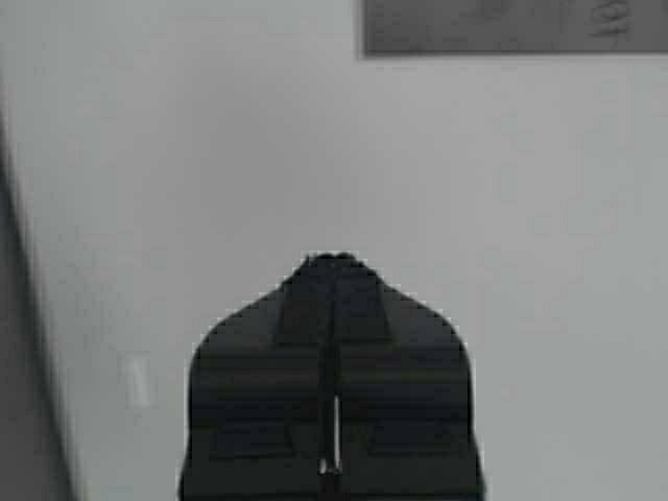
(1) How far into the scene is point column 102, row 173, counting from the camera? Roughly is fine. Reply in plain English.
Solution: Point column 102, row 173 appears at a camera distance of 54 centimeters.
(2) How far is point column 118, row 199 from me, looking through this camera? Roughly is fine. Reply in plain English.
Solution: The z-distance from the camera to point column 118, row 199 is 53 centimeters.
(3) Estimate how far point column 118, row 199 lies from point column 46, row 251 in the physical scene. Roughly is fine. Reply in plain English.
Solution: A straight line from point column 46, row 251 to point column 118, row 199 would be 19 centimeters long.
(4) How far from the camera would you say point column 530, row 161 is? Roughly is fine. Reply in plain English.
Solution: Point column 530, row 161 sits 44 centimeters from the camera.
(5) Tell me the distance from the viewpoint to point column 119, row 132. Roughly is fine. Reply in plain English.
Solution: The distance between the lens and point column 119, row 132 is 51 centimeters.
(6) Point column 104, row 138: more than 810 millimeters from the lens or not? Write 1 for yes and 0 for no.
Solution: 0
